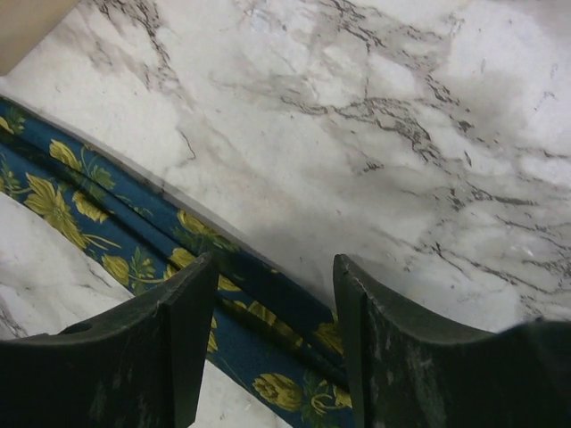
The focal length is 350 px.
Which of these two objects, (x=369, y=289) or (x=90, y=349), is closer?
(x=90, y=349)

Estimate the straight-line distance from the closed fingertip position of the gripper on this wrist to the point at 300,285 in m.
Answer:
0.02

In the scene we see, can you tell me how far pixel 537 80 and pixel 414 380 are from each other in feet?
0.38

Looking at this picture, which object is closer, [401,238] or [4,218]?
[401,238]

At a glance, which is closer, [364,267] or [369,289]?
[369,289]

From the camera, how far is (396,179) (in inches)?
5.45

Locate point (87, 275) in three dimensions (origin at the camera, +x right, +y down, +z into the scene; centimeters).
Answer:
(-11.9, 3.5, 20.6)

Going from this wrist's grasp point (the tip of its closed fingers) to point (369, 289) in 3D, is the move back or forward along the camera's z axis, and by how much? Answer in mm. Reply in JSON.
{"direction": "back", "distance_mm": 48}

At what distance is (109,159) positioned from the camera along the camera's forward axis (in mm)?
185

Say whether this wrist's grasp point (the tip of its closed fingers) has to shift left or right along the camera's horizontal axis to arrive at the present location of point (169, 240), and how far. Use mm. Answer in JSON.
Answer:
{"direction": "left", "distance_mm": 52}

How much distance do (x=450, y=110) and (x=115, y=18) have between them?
0.16 metres

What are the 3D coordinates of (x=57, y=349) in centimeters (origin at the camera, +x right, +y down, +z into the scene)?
(-3.2, 1.9, 4.8)

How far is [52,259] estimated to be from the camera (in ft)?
0.70

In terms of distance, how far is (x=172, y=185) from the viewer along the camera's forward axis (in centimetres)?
17.4

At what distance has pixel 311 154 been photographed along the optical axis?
148 millimetres

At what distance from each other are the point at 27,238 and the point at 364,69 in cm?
22.3

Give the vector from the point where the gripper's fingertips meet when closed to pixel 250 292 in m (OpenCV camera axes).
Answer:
(-0.012, 0.016, 0.013)

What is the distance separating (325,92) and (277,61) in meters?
0.03

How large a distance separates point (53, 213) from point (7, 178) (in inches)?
1.29

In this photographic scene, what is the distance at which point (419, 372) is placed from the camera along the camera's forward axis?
53 millimetres

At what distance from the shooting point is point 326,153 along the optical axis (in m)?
0.15

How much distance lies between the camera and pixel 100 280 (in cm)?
20.2

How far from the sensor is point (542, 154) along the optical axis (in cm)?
12.1

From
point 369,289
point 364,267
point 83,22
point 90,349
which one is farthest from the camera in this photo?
point 83,22

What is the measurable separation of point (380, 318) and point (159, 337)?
5.3cm

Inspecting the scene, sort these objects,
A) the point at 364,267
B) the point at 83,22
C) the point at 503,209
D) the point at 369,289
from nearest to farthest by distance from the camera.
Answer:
1. the point at 369,289
2. the point at 503,209
3. the point at 364,267
4. the point at 83,22

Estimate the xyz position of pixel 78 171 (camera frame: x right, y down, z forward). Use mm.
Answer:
(-110, -24, 181)
